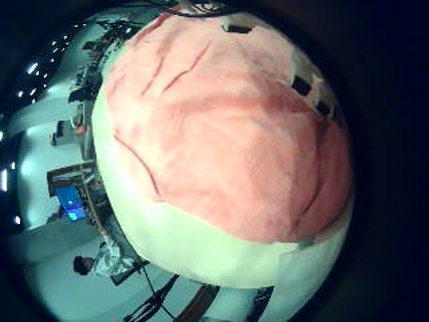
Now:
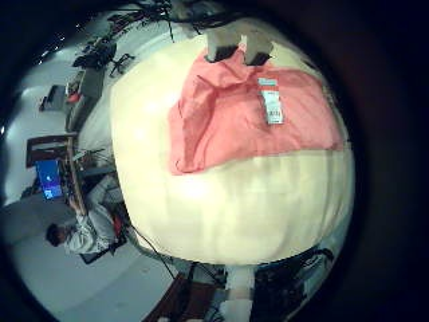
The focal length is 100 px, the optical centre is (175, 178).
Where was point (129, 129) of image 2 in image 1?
[100, 147]
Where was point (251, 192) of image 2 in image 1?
[187, 176]
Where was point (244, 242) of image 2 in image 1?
[216, 259]
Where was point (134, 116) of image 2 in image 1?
[100, 135]
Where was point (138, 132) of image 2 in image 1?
[103, 147]
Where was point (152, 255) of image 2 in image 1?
hidden
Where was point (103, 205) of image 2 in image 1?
hidden
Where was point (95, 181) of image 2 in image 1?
hidden
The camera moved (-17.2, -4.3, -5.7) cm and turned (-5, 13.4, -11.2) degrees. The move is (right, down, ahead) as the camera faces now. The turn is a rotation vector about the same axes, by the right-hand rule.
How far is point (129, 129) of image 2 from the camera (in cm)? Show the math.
In image 1: (100, 147)
Lens distortion: too large to triangulate
Estimated depth ≈ 29.5 cm
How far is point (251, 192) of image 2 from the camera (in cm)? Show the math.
In image 1: (187, 176)
Lens distortion: too large to triangulate
Estimated depth ≈ 17.9 cm
